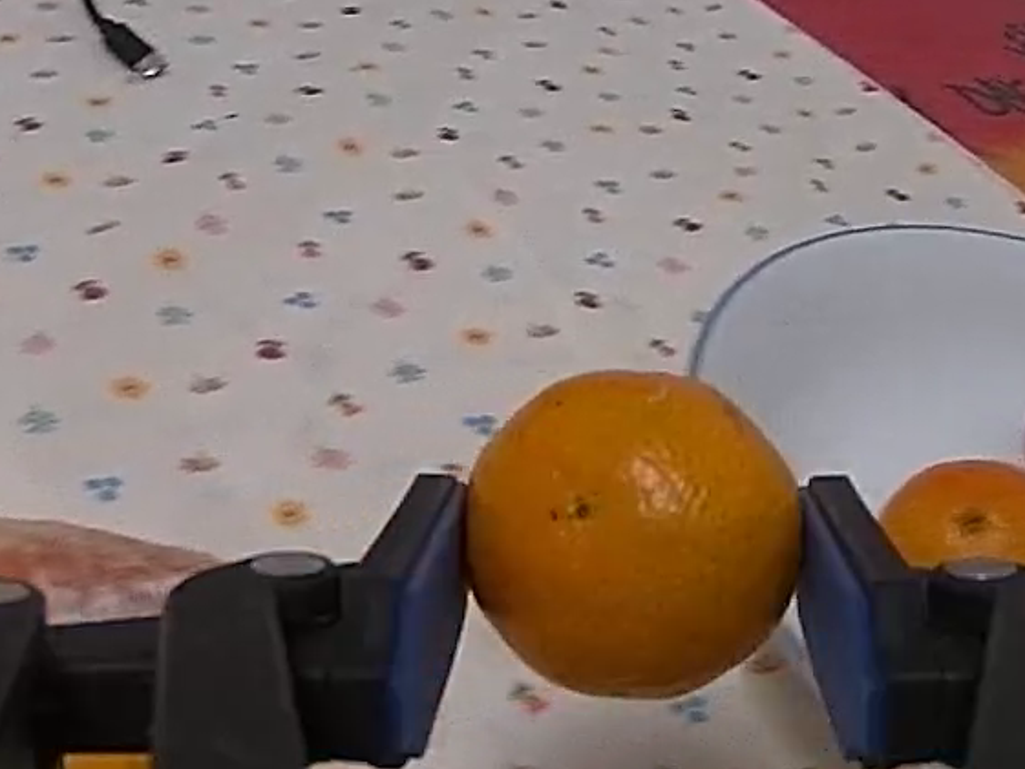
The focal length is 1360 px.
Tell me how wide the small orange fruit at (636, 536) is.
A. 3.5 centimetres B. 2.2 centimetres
A
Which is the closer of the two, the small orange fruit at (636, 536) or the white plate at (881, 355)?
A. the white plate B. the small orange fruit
B
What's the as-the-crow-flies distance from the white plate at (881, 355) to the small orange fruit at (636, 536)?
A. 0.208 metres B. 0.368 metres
A
